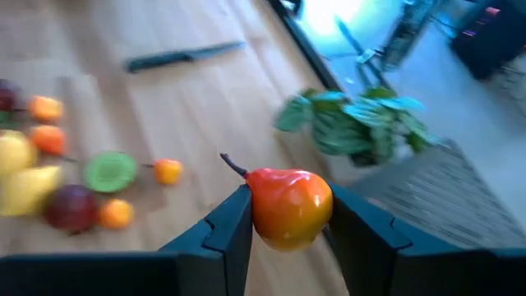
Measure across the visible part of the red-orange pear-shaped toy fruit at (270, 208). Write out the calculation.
Real size ~ 2.6 cm
Opposite edges: (264, 240), (279, 169)
Size in the image = sqrt((279 - 264)**2 + (240 - 169)**2) = 73 px
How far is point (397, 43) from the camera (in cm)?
162.7
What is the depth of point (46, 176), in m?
0.282
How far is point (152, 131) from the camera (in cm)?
37.1
